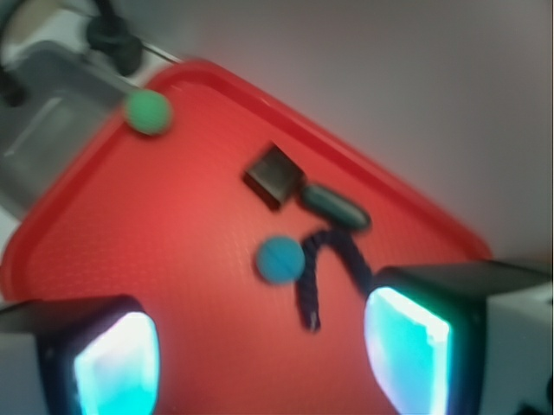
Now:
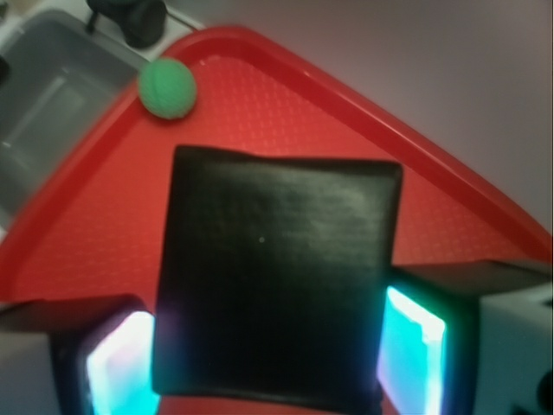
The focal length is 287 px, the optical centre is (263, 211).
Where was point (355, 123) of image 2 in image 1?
[299, 137]
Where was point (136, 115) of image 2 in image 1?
[123, 131]
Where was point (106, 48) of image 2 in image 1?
[97, 76]
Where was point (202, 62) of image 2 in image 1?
[178, 89]
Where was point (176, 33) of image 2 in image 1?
[154, 63]
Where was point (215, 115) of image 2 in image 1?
[189, 132]
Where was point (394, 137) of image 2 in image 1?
[329, 148]
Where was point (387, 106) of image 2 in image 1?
[324, 124]
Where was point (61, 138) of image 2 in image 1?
[56, 150]
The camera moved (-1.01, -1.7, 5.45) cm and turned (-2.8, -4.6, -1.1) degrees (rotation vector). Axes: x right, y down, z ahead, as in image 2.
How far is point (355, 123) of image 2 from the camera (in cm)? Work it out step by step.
Same point in image 1: (299, 137)
Lens distortion: small
Without the rotation = (299, 137) rotated by (2.8, 4.6, 1.1) degrees = (325, 122)
Shift in x = 325 - 355 = -30 px
Pixels from centre = 325 - 263 = 62 px
Depth = (focal length * move right - pixels from centre * move ahead) / shift = (287 * (-1.01) - 62 * 5.45) / (-30) = (-289.87 - 337.9) / (-30) = -627.77 / (-30) = 20.9 cm
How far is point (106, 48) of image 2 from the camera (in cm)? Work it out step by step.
Same point in image 1: (97, 76)
Lens distortion: too large to triangulate
Depth ~ 23.2 cm
